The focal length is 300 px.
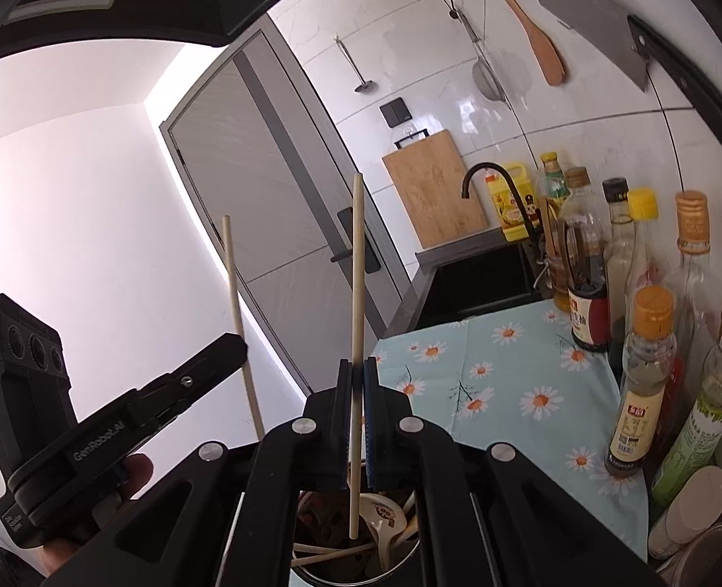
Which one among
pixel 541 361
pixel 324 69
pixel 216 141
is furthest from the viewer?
pixel 216 141

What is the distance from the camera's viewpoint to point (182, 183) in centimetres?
136.0

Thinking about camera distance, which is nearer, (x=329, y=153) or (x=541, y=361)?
(x=541, y=361)

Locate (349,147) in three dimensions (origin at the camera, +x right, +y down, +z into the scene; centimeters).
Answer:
(-4.0, -53.5, 100.4)

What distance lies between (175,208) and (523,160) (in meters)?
1.63

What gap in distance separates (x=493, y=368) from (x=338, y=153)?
0.93 m

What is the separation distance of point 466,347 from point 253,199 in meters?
1.15

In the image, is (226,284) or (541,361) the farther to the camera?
(226,284)

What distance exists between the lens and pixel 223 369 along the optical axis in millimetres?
135

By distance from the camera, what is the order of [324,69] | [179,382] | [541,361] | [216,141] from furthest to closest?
1. [216,141]
2. [324,69]
3. [541,361]
4. [179,382]

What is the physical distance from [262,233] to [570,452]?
1385mm

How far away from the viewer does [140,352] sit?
1.04 metres

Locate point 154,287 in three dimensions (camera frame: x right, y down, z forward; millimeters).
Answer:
(-982, -28, 1170)

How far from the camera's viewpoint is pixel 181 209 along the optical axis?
136.8 centimetres

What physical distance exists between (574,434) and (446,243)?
83.6cm

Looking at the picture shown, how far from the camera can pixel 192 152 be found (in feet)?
4.11

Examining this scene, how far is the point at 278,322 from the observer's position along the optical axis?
1.56 m

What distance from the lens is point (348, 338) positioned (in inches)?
57.05

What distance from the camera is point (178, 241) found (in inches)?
52.28

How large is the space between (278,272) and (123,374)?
35.30 inches

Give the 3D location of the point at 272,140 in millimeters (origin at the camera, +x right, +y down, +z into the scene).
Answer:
(-370, -646, 1099)

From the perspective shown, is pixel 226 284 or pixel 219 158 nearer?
pixel 219 158

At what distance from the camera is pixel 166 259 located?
1.25 m
